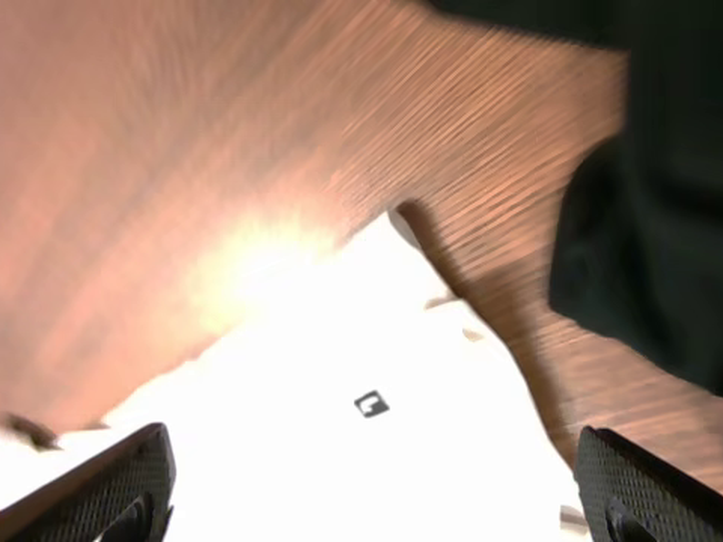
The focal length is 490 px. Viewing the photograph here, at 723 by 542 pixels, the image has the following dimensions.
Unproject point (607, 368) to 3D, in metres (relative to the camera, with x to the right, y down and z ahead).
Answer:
(0.100, 0.039, 0.192)

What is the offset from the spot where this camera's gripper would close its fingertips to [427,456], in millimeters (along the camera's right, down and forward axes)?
(30, 63, 159)

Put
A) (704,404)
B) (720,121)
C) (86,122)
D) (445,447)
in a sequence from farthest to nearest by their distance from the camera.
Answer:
1. (86,122)
2. (445,447)
3. (704,404)
4. (720,121)

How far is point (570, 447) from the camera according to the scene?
21.0 cm

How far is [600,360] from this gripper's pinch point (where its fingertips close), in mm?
135

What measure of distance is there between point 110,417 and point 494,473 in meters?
0.33

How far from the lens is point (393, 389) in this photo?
0.25 metres

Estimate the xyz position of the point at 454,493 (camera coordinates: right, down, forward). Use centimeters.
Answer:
(4.8, 11.5, 25.0)

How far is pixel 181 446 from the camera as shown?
14.65 inches

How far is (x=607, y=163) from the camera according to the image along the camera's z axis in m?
0.17

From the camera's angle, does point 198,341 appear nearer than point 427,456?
No

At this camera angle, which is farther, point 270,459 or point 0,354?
point 0,354

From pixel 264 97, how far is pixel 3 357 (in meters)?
0.43

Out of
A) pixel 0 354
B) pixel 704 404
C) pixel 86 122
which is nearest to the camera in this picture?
pixel 704 404

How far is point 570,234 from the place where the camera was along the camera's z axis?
182mm

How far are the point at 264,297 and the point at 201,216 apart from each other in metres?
0.06

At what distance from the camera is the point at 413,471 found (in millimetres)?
261

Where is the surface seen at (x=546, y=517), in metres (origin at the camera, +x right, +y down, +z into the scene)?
(0.087, 0.117, 0.226)

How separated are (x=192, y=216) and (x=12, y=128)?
0.624 ft

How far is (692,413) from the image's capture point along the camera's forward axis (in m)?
0.18

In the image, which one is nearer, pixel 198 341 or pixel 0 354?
pixel 198 341

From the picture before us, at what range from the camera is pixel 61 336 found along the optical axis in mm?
423

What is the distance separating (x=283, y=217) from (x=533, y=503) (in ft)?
0.62

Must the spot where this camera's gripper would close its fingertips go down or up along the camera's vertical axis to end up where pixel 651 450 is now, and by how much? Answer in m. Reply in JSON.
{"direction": "down", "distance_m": 0.039}

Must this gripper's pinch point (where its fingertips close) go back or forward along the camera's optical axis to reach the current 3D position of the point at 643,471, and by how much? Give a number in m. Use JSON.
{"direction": "back", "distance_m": 0.024}

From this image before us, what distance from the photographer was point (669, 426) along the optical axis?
186mm

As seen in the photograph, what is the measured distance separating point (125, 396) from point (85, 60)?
0.25m
